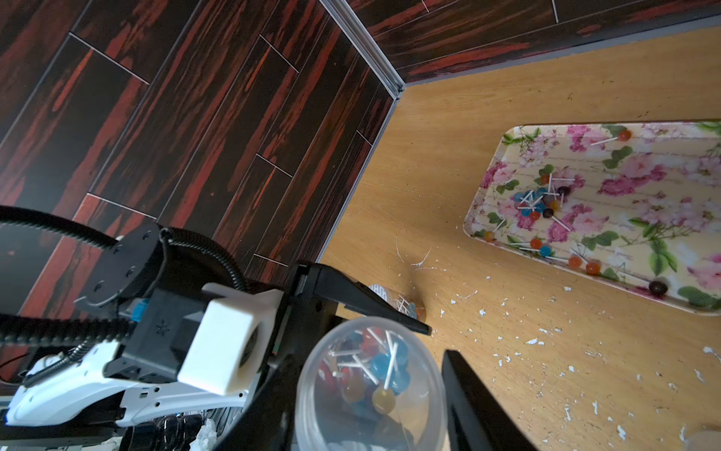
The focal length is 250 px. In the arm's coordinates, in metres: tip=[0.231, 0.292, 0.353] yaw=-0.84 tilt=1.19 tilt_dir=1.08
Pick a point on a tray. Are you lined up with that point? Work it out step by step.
Tray: pixel (511, 214)
Going straight down, the gripper lands at: (548, 395)
Gap right in the image: about 0.030 m (as if seen from straight overhead; perspective puts the point's pixel left of the landing spot)
Gap up in the image: about 0.237 m
Image right, in the arm's axes = (cos(yaw), sin(yaw)) = (cos(-0.84), sin(-0.84)) = (0.667, -0.745)
Image up, in the arm's axes = (-sin(yaw), cos(yaw)) = (0.745, 0.667)
Move = gap right * image right + gap up * image up = 0.030 * (0.667, -0.745) + 0.237 * (0.745, 0.667) = (0.197, 0.136) m
Goal = tip + move = (0.231, 0.292) + (0.197, 0.136) = (0.428, 0.428) m
Length of the move = sqrt(0.197^2 + 0.136^2) = 0.239 m
Lined up (within 0.02 m)? 0.239 >= 0.02, so no
